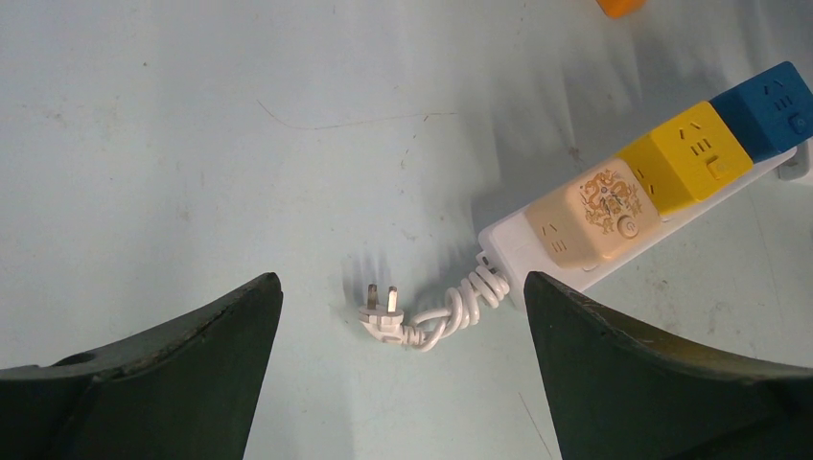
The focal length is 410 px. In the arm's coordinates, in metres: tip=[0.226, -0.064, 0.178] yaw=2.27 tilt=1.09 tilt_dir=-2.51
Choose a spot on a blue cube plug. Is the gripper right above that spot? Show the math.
Blue cube plug: at (763, 109)
Spot straight below the gripper: (376, 297)
Gap right in the image: about 0.275 m
Gap up in the image: about 0.133 m
Image right, in the arm's axes = (cos(yaw), sin(yaw)) = (cos(2.27), sin(2.27)) = (-0.644, 0.765)
Image up, in the arm's axes = (-sin(yaw), cos(yaw)) = (-0.765, -0.644)
Move = gap right * image right + gap up * image up = 0.275 * (-0.644, 0.765) + 0.133 * (-0.765, -0.644) = (-0.279, 0.125) m
New position = tip + move = (0.226, -0.064) + (-0.279, 0.125) = (-0.053, 0.061) m
Distance to move = sqrt((-0.279)^2 + 0.125^2) = 0.306 m
Lined up (within 0.02 m)? 0.306 >= 0.02, so no
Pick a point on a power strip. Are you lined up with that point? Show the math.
Power strip: at (515, 256)
Spot straight below the gripper: (376, 297)
Gap right in the image: about 0.102 m
Gap up in the image: about 0.030 m
Image right, in the arm's axes = (cos(yaw), sin(yaw)) = (cos(2.27), sin(2.27)) = (-0.644, 0.765)
Image up, in the arm's axes = (-sin(yaw), cos(yaw)) = (-0.765, -0.644)
Move = gap right * image right + gap up * image up = 0.102 * (-0.644, 0.765) + 0.030 * (-0.765, -0.644) = (-0.089, 0.059) m
New position = tip + move = (0.226, -0.064) + (-0.089, 0.059) = (0.137, -0.005) m
Distance to move = sqrt((-0.089)^2 + 0.059^2) = 0.107 m
Lined up (within 0.02 m)? 0.107 >= 0.02, so no
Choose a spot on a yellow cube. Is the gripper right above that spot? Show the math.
Yellow cube: at (686, 158)
Spot straight below the gripper: (376, 297)
Gap right in the image: about 0.206 m
Gap up in the image: about 0.091 m
Image right, in the arm's axes = (cos(yaw), sin(yaw)) = (cos(2.27), sin(2.27)) = (-0.644, 0.765)
Image up, in the arm's axes = (-sin(yaw), cos(yaw)) = (-0.765, -0.644)
Move = gap right * image right + gap up * image up = 0.206 * (-0.644, 0.765) + 0.091 * (-0.765, -0.644) = (-0.202, 0.099) m
New position = tip + move = (0.226, -0.064) + (-0.202, 0.099) = (0.024, 0.035) m
Distance to move = sqrt((-0.202)^2 + 0.099^2) = 0.225 m
Lined up (within 0.02 m)? 0.225 >= 0.02, so no
